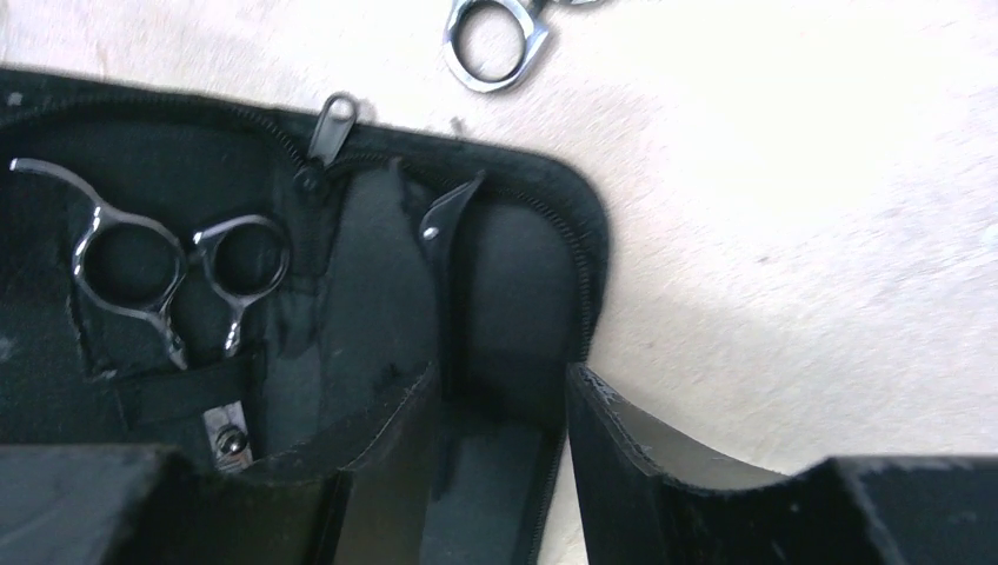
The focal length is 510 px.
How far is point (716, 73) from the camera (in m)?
0.140
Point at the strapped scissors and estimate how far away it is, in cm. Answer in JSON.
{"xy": [151, 311], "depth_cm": 14.1}
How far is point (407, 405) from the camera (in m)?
0.103
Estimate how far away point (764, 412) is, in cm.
16.0
